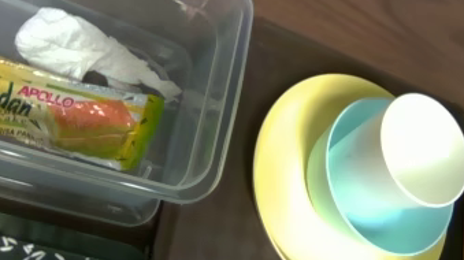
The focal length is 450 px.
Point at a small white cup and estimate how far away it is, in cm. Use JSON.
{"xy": [401, 159], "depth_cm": 29.2}
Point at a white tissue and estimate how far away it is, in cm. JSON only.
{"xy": [63, 45], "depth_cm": 27.5}
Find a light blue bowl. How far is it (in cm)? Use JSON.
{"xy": [404, 230], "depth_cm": 33.0}
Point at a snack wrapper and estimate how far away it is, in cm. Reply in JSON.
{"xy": [80, 119], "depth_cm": 27.5}
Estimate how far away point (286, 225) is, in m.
0.33
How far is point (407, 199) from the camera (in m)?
0.28
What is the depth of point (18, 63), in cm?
26.7
